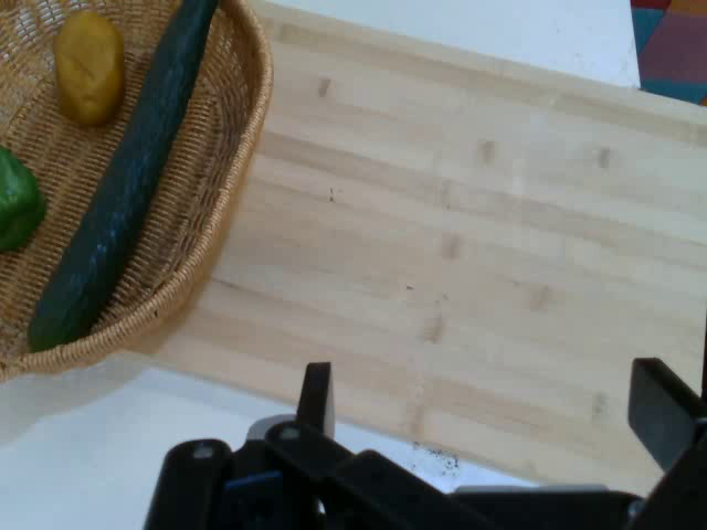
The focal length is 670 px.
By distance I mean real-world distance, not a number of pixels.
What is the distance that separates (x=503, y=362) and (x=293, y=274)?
172mm

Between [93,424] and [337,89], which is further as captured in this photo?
[337,89]

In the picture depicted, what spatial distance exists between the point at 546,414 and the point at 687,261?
175mm

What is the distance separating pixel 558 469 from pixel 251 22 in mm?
401

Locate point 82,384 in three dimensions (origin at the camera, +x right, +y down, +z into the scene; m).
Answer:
(-0.193, 0.086, 0.480)

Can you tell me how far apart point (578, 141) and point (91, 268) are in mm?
404

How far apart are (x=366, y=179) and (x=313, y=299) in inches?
4.57

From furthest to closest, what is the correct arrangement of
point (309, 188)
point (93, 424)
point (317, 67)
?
point (317, 67) > point (309, 188) > point (93, 424)

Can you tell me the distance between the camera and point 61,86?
517mm

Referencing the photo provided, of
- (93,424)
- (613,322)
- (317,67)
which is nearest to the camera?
(93,424)

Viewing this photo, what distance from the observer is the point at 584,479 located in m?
0.46

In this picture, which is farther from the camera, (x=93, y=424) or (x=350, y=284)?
(x=350, y=284)

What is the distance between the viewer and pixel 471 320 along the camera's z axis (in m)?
0.51

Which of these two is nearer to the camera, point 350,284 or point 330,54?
point 350,284

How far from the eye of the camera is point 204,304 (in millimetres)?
506

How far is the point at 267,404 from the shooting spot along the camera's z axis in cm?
47.5

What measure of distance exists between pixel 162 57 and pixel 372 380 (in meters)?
0.29

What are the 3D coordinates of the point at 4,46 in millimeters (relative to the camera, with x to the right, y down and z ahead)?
(-288, -180, 556)

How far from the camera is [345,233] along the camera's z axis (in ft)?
1.75

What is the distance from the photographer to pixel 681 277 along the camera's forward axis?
0.53m

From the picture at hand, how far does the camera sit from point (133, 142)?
48.9cm

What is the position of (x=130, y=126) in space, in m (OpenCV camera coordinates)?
(-0.165, -0.102, 0.496)

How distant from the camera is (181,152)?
548 millimetres
